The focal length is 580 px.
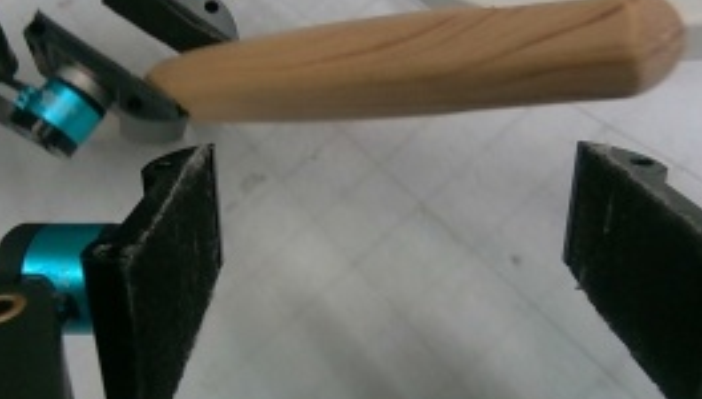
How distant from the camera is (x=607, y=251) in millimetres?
92

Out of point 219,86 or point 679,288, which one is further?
point 219,86

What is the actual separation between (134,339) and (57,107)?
0.081 metres

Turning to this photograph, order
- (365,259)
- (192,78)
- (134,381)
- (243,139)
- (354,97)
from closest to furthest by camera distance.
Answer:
(134,381), (354,97), (192,78), (365,259), (243,139)

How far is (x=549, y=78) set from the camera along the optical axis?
0.086m

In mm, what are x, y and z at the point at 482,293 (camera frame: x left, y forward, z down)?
(-30, 137, 22)

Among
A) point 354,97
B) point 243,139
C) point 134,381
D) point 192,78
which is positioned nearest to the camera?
point 134,381

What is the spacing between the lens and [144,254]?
0.071 metres

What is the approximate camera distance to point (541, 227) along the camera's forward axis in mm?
140

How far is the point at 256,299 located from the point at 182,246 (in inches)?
2.91

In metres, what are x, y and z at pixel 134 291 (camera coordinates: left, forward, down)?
(0.025, 0.068, 0.011)

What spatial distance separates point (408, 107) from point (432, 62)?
0.010 meters

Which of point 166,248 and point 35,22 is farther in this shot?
point 35,22

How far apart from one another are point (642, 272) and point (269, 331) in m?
0.095

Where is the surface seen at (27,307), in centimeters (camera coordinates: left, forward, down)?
(3.7, 6.5, 1.2)

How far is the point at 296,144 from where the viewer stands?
7.15 inches

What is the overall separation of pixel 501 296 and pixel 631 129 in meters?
0.054

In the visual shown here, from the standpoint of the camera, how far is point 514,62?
8.7cm

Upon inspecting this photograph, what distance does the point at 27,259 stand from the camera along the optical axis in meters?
0.075

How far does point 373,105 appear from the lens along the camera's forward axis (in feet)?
0.347

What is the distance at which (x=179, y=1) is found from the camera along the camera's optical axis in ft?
0.454

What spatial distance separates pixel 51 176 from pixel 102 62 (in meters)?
0.107

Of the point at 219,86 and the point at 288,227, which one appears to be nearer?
the point at 219,86
